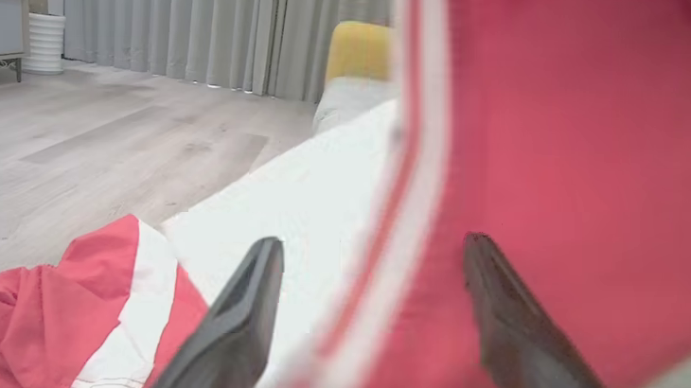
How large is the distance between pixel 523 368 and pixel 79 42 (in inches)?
170.00

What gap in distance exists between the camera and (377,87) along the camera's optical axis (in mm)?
2348

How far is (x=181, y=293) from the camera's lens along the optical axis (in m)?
0.375

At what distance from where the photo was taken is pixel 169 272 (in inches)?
15.31

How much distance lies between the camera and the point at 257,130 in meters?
2.622

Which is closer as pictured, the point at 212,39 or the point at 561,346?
the point at 561,346

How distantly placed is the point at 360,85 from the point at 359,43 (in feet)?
2.328

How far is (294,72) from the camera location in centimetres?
375.6

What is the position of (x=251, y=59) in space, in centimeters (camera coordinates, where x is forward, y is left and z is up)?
(371.2, 73.4, 105.9)

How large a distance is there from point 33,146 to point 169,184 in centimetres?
57.4

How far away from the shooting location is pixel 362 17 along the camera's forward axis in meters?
3.633

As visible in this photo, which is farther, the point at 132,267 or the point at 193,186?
the point at 193,186

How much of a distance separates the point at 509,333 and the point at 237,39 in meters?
3.902

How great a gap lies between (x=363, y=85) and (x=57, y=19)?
205.1 cm

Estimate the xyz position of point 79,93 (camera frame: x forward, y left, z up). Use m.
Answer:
(2.725, 1.517, 0.578)

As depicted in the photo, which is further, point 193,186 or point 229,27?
point 229,27

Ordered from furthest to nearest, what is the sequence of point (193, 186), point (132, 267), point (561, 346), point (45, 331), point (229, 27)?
point (229, 27), point (193, 186), point (132, 267), point (45, 331), point (561, 346)

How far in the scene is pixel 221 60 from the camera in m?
3.716

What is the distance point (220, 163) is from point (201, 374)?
6.424 ft

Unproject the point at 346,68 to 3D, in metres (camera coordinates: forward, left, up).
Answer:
(2.945, -0.013, 0.789)

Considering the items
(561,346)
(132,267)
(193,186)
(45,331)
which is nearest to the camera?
(561,346)

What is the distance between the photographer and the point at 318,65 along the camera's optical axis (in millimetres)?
3732

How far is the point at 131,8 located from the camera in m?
3.598
